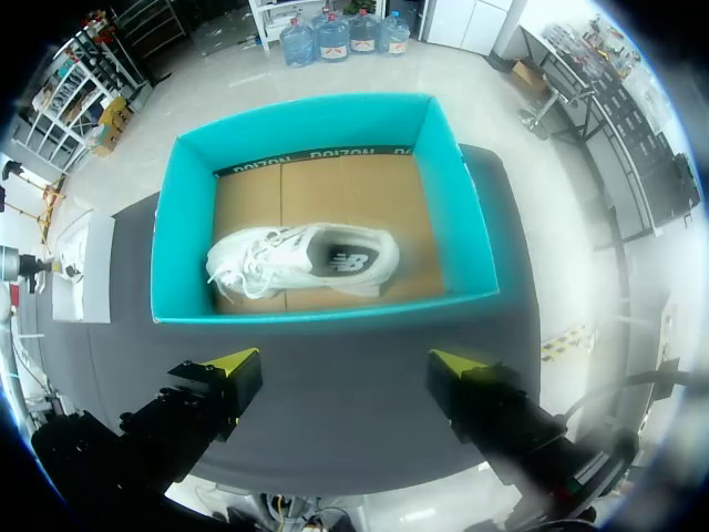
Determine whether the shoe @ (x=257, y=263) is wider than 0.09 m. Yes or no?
No
